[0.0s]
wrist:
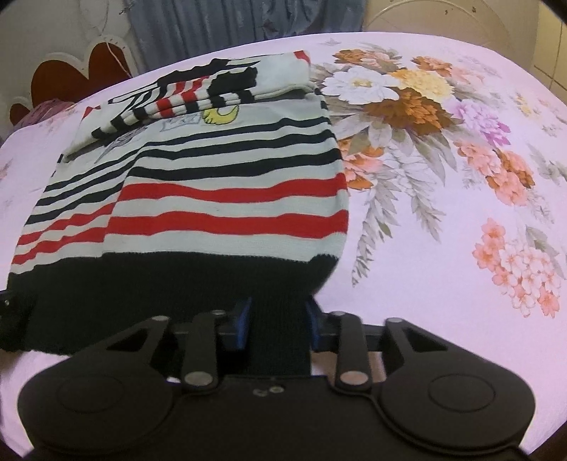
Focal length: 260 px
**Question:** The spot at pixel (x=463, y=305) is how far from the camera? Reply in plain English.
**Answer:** The camera is 5.5 in from the spot at pixel (x=463, y=305).

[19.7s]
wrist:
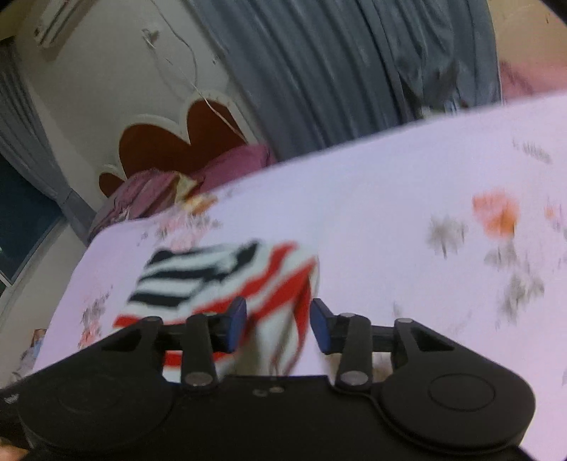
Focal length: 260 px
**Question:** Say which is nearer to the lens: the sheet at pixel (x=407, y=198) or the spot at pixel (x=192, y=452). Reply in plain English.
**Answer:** Should be the spot at pixel (x=192, y=452).

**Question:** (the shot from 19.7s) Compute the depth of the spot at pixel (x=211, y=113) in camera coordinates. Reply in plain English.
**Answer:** Estimated at 54.2 in.

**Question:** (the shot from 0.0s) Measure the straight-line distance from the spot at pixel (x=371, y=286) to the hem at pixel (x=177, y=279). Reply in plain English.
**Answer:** ~5.1 in

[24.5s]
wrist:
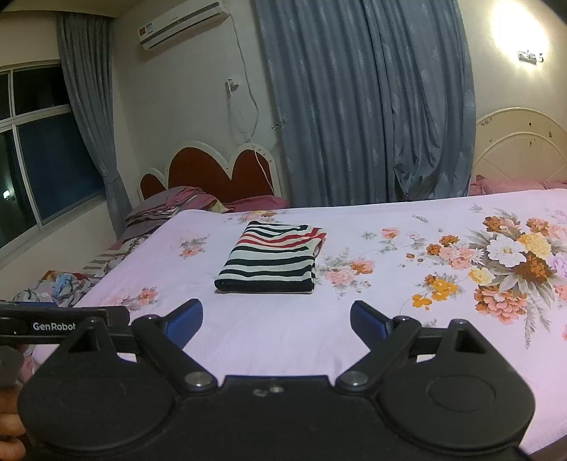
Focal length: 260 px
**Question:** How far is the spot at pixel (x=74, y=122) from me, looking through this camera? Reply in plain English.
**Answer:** Roughly 62.6 in.

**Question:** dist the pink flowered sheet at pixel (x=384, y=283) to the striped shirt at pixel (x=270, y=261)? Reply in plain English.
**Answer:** Somewhere around 10.5 in.

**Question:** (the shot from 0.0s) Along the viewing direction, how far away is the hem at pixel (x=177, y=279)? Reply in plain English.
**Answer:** 6.7 in or so.

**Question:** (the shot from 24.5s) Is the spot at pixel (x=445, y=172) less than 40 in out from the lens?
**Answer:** Nope

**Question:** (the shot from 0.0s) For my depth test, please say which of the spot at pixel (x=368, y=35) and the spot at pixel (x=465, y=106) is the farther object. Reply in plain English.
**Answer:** The spot at pixel (x=368, y=35) is the farther one.

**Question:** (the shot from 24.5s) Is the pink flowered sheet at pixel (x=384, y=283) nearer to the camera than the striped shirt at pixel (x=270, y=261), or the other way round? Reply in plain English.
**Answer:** Pretty sure it's the pink flowered sheet.

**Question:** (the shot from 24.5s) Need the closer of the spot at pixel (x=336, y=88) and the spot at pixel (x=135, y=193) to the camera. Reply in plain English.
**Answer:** The spot at pixel (x=336, y=88) is closer to the camera.

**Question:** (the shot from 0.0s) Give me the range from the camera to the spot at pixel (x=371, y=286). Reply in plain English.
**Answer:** It's 6.2 in away.

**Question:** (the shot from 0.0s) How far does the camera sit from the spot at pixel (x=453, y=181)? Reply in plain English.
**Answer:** It's about 7.9 in away.

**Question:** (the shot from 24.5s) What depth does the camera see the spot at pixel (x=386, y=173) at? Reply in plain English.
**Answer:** 68.4 in or so.

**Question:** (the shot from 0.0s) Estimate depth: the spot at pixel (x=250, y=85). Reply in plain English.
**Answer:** The depth is 13.6 in.

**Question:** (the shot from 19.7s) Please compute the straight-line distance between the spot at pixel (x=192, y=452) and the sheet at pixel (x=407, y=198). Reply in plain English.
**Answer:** ~11.3 in

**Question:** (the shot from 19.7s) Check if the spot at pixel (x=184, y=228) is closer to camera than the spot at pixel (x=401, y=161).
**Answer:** Nope

